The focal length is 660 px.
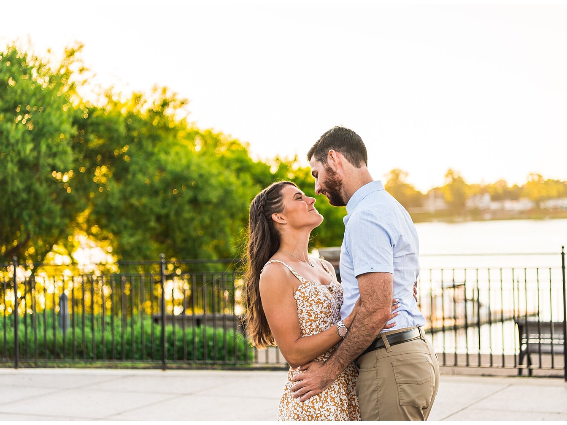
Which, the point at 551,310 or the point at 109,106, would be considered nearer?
the point at 551,310

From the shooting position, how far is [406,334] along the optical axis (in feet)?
8.74

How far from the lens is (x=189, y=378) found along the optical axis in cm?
836

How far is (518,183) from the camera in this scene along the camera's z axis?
2736 centimetres

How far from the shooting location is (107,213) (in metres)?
22.1

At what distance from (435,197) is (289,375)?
63.1 feet

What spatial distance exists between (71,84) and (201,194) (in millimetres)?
5557

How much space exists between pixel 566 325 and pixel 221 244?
18.0 metres

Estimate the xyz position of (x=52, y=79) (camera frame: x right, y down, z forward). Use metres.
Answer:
(-6.58, -3.79, 18.70)

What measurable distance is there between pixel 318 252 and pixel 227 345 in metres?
2.13

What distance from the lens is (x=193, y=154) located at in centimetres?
2466

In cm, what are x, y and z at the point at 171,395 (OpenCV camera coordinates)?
(-124, 203, 727)

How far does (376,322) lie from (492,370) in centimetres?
741

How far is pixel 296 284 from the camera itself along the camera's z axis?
2.77 m

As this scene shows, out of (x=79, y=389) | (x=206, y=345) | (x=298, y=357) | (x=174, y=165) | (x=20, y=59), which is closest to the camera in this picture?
(x=298, y=357)

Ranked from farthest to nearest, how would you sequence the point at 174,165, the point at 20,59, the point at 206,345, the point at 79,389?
1. the point at 174,165
2. the point at 20,59
3. the point at 206,345
4. the point at 79,389

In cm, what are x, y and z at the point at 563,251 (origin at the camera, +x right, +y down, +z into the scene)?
(330, 46, 770)

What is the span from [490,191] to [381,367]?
26369 mm

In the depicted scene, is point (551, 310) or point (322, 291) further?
point (551, 310)

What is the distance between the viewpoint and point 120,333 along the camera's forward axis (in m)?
11.5

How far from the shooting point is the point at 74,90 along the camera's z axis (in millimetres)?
21983

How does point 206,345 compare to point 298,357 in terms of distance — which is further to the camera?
point 206,345

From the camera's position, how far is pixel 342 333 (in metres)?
2.64
